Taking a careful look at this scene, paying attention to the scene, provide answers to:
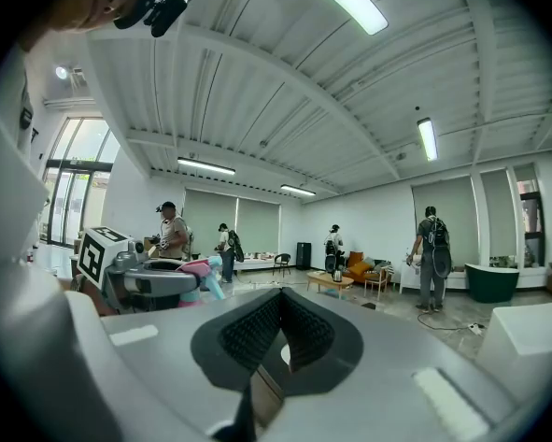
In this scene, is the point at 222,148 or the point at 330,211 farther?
the point at 330,211

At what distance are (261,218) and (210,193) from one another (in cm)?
203.2

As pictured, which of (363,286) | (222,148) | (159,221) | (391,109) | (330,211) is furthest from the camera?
(330,211)

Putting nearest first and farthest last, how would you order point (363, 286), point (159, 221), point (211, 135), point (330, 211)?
1. point (211, 135)
2. point (363, 286)
3. point (159, 221)
4. point (330, 211)

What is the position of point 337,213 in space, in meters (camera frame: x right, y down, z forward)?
(2.150, -0.263, 4.666)

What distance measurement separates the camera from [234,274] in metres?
4.274

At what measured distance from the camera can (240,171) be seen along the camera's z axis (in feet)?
12.292

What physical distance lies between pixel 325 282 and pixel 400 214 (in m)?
2.754

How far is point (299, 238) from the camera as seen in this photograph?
234.09 inches

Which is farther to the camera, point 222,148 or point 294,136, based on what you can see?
point 222,148

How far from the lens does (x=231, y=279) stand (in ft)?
12.082

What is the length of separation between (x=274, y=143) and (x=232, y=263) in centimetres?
307.2

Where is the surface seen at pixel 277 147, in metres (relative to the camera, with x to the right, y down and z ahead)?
(0.027, -1.434, 2.562)

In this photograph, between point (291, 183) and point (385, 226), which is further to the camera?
point (291, 183)

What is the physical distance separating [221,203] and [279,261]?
2.940 meters

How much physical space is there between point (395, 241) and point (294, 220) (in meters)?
3.766

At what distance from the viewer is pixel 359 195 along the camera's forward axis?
4042 millimetres

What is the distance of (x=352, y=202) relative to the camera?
4223mm

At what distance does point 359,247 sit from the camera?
387.9 centimetres

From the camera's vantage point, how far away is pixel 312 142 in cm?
234.1

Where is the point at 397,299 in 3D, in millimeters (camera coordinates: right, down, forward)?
(2424, 1595, 2065)

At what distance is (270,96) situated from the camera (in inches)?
57.30

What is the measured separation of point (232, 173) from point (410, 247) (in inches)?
183.93
